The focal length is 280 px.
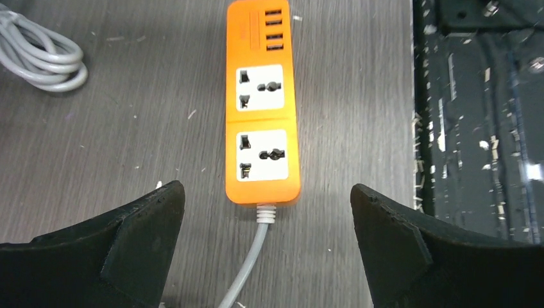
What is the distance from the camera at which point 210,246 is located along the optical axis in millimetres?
202

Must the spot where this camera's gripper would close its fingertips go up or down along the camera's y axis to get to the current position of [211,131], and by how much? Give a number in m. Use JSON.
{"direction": "up", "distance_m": 0.038}

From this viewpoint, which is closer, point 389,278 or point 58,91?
point 389,278

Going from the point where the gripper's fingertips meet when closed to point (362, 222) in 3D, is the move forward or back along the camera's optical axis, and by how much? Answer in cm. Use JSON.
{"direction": "back", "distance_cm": 1.9}

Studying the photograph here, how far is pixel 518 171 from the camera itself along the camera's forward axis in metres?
0.190

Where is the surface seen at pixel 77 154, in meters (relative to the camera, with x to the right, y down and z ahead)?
(-0.165, -0.001, 0.232)

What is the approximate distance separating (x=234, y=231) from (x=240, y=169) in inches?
2.03

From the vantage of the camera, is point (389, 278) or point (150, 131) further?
point (150, 131)

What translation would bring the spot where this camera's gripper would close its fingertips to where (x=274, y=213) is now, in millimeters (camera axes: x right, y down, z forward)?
(4, 22, 41)

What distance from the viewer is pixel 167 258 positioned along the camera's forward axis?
124 millimetres

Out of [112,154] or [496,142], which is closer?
[496,142]

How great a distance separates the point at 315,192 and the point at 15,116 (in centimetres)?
27.6

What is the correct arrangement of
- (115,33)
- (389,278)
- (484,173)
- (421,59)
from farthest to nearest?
1. (115,33)
2. (421,59)
3. (484,173)
4. (389,278)

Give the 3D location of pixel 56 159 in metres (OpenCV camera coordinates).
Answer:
(-0.184, 0.003, 0.234)

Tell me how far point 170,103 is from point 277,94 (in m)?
0.099

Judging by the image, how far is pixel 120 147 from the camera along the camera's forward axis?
0.230 meters

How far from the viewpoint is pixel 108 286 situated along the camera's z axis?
7.9 centimetres

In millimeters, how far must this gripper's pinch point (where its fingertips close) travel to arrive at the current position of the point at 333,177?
73

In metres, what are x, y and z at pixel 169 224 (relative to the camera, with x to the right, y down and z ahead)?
(-0.047, 0.031, 0.126)

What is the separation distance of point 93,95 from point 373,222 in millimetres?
253

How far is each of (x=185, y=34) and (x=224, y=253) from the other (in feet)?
0.633

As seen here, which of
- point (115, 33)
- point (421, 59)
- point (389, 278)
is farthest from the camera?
point (115, 33)

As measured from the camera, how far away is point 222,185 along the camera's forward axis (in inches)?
8.35

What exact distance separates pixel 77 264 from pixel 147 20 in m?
0.256

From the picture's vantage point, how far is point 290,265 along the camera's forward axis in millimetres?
193

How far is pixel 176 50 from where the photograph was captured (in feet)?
0.812

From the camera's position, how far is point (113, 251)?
0.082m
